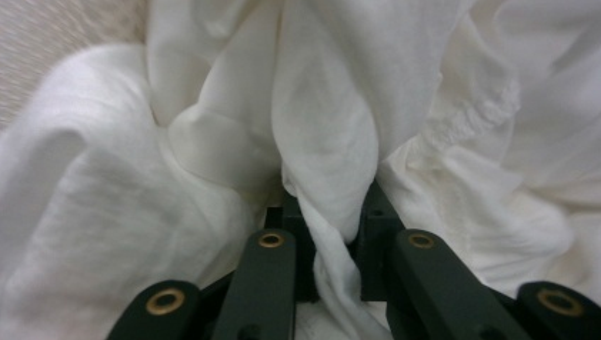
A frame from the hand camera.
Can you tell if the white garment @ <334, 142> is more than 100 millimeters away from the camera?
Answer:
No.
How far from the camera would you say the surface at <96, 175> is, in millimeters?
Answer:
That's 78 millimeters.
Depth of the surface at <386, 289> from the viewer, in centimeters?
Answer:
Approximately 7.8 centimeters.
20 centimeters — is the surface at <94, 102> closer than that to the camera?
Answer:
Yes.
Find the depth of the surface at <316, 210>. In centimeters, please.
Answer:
It's 7.7 centimeters away.
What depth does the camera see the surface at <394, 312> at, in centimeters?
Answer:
7.2 centimeters or so.
